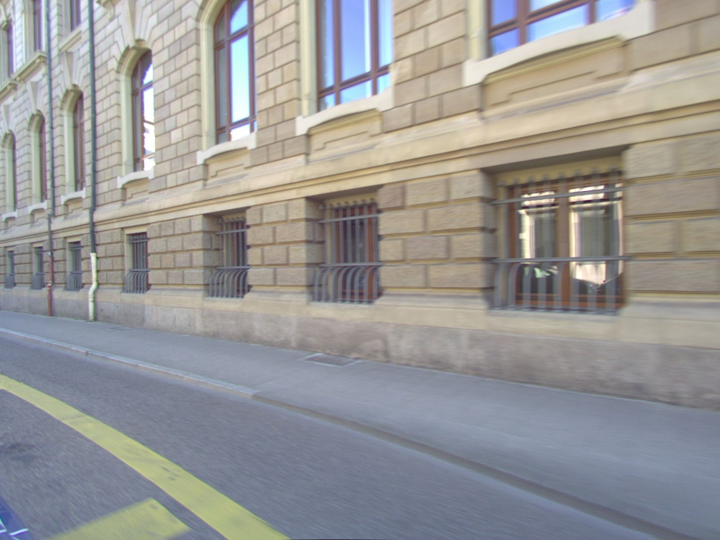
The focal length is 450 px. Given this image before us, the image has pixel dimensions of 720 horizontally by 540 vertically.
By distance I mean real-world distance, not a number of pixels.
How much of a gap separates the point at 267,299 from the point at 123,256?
21.0 feet

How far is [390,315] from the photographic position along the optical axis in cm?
666

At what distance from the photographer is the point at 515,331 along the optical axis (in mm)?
5560

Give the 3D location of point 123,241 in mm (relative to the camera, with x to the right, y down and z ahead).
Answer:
(-6686, -772, 12395)

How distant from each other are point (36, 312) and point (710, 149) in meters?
19.7

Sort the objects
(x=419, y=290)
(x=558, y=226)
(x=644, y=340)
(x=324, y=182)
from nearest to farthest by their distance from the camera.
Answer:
(x=644, y=340) < (x=558, y=226) < (x=419, y=290) < (x=324, y=182)

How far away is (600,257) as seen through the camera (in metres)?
5.52

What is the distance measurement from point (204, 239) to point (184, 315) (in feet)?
5.95

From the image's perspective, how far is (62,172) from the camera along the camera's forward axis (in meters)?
15.2

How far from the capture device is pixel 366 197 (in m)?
7.76

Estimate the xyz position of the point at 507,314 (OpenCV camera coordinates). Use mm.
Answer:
(1819, 537, 5654)

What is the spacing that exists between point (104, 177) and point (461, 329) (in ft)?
39.2

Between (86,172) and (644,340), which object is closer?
(644,340)

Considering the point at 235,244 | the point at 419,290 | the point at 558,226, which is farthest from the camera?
the point at 235,244

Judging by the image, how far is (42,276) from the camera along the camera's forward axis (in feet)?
54.5

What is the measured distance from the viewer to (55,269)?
1529 cm

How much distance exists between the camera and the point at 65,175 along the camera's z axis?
15.3m

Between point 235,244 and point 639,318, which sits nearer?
point 639,318

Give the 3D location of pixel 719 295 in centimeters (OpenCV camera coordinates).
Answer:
(347, 24, 452)

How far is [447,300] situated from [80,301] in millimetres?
12656

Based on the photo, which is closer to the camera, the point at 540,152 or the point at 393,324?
the point at 540,152

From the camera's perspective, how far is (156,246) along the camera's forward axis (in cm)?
1098

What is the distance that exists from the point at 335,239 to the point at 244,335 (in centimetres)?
266
